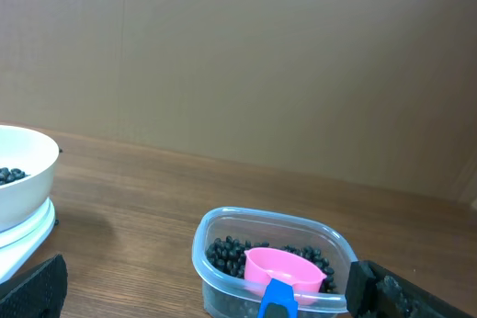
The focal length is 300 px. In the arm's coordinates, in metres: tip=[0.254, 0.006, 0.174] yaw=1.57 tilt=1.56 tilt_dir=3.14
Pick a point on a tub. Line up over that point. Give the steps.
Tub: at (233, 301)
Where the gripper would land: below the picture
Error right in the picture ≈ 0.041 m
Error up in the picture ≈ 0.111 m
Picture right, in the arm's axes = (cos(yaw), sin(yaw)) = (cos(1.57), sin(1.57)) = (0.001, 1.000)
Picture up, in the arm's axes = (-sin(yaw), cos(yaw)) = (-1.000, 0.001)
Move = error right * picture right + error up * picture up = 0.041 * (0.001, 1.000) + 0.111 * (-1.000, 0.001) = (-0.111, 0.041) m
Goal = tip + move = (0.254, 0.006) + (-0.111, 0.041) = (0.143, 0.047) m
Distance to move = sqrt((-0.111)^2 + 0.041^2) = 0.118 m
Already lined up (within 0.02 m)? 0.118 >= 0.02, so no
